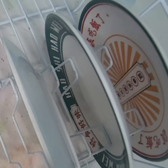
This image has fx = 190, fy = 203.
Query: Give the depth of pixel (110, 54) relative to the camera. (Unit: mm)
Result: Approx. 266 mm
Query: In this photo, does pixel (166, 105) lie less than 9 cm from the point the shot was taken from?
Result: Nope
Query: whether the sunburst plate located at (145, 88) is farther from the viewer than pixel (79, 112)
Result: Nope
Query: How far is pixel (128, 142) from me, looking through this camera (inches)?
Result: Approx. 6 in
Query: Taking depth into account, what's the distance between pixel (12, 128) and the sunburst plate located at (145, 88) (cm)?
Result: Approx. 17 cm
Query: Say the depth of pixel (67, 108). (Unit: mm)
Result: Approx. 304 mm
